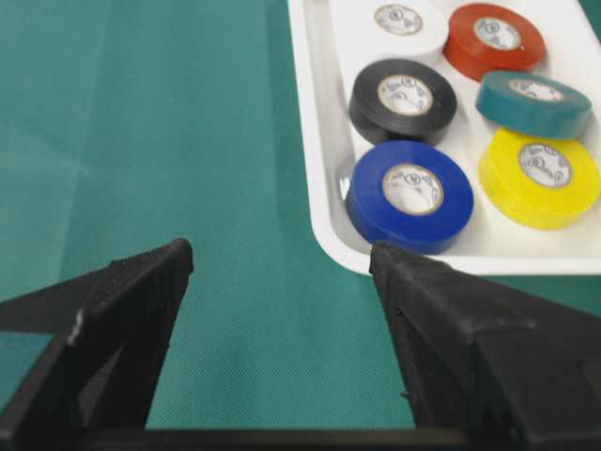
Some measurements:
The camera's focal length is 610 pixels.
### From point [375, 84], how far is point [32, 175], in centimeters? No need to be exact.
About 23 centimeters apart.

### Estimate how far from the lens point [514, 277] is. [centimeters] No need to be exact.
The camera is 37 centimeters from point [514, 277].

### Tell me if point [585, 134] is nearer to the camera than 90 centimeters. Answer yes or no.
yes

